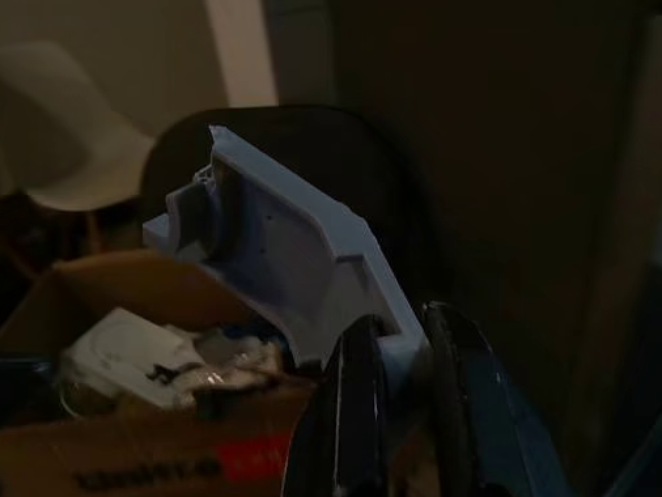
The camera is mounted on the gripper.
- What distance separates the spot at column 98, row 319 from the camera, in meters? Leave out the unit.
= 0.807
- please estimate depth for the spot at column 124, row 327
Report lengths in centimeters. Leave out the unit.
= 75.9
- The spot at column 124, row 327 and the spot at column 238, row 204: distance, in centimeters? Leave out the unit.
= 66.2
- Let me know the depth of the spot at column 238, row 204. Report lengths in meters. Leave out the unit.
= 0.161
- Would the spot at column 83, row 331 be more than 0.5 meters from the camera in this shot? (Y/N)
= Y
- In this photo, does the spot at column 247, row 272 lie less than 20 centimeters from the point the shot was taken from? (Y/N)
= Y
